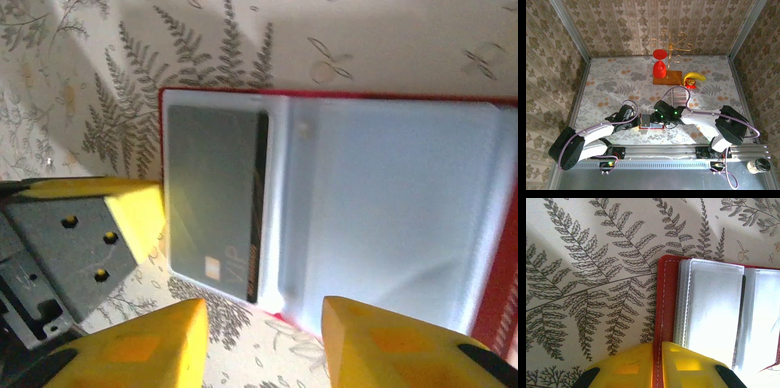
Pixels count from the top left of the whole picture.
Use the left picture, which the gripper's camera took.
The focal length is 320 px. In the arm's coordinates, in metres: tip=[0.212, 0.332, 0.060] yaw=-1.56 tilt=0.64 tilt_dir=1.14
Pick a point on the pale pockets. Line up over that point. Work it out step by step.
Pale pockets: at (388, 218)
Spot straight below the gripper: (318, 268)
Offset right in the image ≈ 0.025 m
Offset up in the image ≈ 0.024 m
Image right, in the arm's axes = (cos(yaw), sin(yaw)) = (cos(-1.56), sin(-1.56)) = (0.011, -1.000)
Image up, in the arm's axes = (-sin(yaw), cos(yaw)) = (1.000, 0.011)
Move = offset right * image right + offset up * image up = 0.025 * (0.011, -1.000) + 0.024 * (1.000, 0.011) = (0.024, -0.025) m
Goal = tip + move = (0.212, 0.332) + (0.024, -0.025) = (0.236, 0.307) m
Length of the move = sqrt(0.024^2 + (-0.025)^2) = 0.035 m
Already lined up (within 0.02 m)? 0.035 >= 0.02, so no
